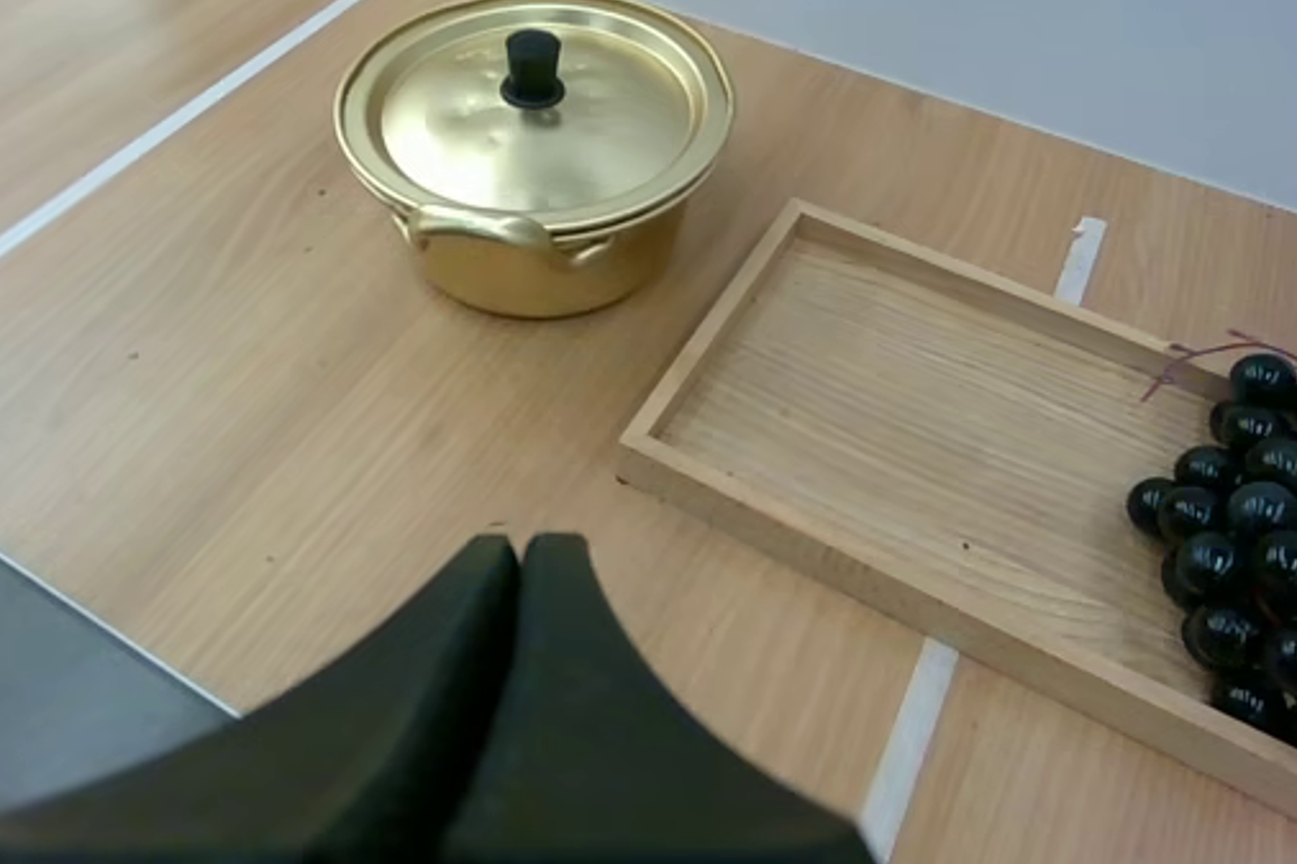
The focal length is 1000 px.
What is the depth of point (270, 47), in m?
0.576
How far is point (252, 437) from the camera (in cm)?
39.5
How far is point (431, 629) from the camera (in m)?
0.088
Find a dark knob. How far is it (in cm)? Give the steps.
Location: (531, 83)
Endpoints: (531, 29), (531, 108)
Size in the image = 108 − 29 = 79 px
Actual size ≈ 3.2 cm
Depth = focal length × actual size ÷ size in the image = 1000 × 3.2 ÷ 79 = 40.5 cm
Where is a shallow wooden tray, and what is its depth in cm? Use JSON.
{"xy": [924, 429], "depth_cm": 39.4}
